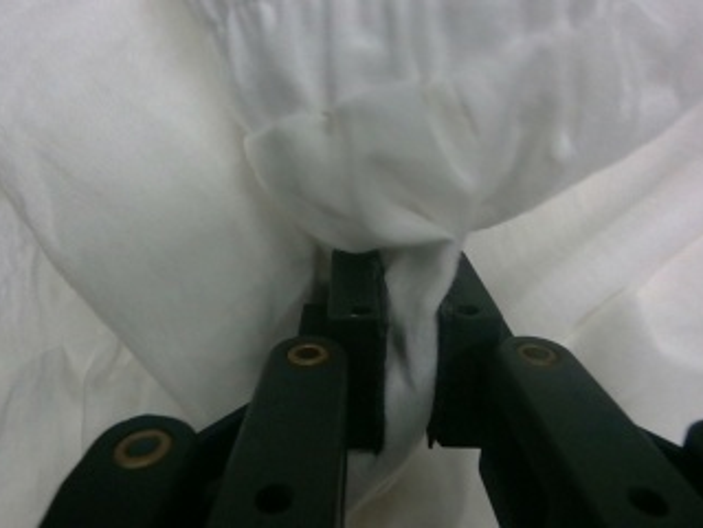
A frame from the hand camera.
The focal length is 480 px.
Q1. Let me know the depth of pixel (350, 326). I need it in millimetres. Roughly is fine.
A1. 81

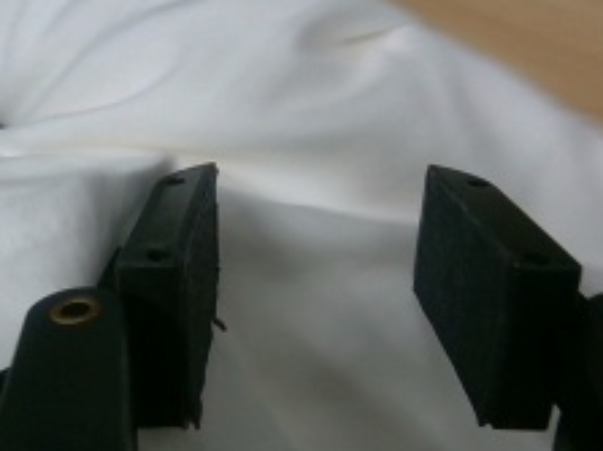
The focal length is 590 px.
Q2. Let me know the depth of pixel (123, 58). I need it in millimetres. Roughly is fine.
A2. 146

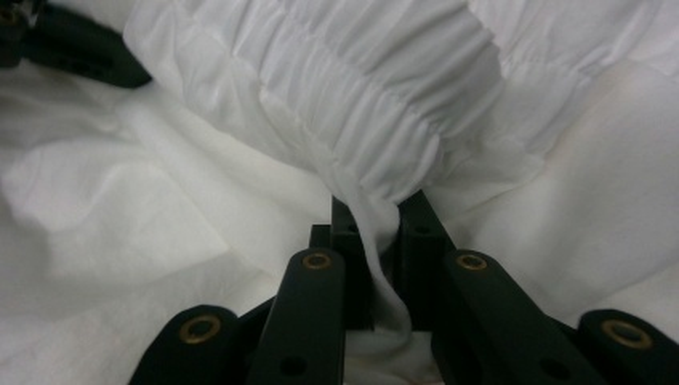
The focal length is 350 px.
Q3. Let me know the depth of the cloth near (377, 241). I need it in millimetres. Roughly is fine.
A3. 85

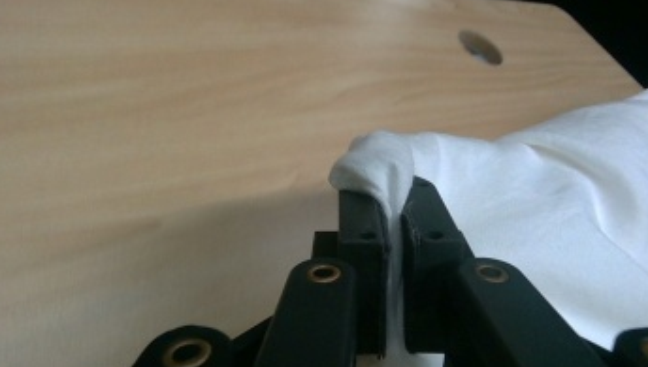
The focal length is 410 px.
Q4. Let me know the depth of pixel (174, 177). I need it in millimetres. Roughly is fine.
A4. 191

